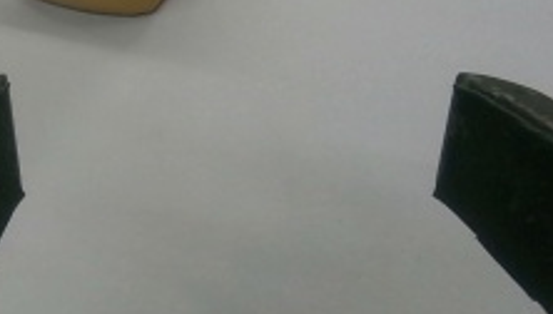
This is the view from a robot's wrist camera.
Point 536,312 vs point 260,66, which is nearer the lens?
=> point 536,312
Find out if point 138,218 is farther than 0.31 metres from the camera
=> nope
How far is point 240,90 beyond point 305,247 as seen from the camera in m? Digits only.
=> 0.04
